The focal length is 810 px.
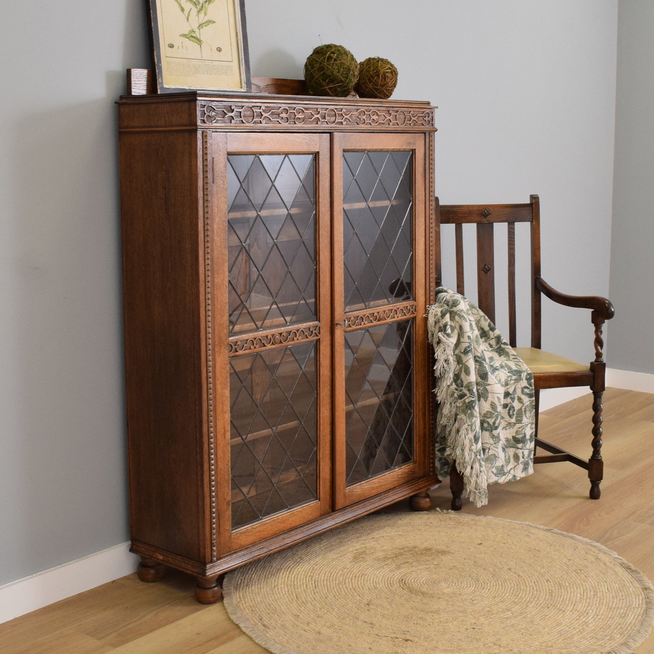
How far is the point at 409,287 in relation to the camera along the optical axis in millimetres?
2555

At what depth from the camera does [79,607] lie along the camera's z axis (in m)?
2.12

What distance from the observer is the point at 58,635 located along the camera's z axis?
198cm

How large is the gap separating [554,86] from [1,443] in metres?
2.88

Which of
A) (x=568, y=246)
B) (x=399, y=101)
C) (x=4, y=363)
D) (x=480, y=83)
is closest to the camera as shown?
(x=4, y=363)

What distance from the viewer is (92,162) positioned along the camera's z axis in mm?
2088

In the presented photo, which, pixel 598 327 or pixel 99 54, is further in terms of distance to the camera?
pixel 598 327

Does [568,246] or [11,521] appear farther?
[568,246]

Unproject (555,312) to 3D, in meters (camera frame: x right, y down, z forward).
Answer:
(1.10, -0.07, 3.92)

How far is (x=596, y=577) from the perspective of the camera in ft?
7.45

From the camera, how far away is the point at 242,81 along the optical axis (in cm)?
231

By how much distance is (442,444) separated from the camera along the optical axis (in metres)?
2.72

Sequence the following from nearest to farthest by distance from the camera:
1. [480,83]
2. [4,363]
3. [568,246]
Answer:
[4,363] → [480,83] → [568,246]

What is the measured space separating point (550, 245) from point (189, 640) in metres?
2.59

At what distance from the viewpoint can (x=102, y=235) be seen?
2139 millimetres

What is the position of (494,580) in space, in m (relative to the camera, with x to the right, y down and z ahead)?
(0.46, 0.70, 2.24)

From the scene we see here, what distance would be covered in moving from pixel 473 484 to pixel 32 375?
1.39 m

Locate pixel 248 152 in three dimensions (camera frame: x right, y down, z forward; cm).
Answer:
(-20, -43, 202)

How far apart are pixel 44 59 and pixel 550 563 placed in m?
1.92

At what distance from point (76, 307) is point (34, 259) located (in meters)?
0.17

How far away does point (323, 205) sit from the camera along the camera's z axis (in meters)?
2.22

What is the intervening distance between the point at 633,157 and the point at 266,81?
2.47 metres

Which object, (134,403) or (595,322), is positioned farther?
(595,322)
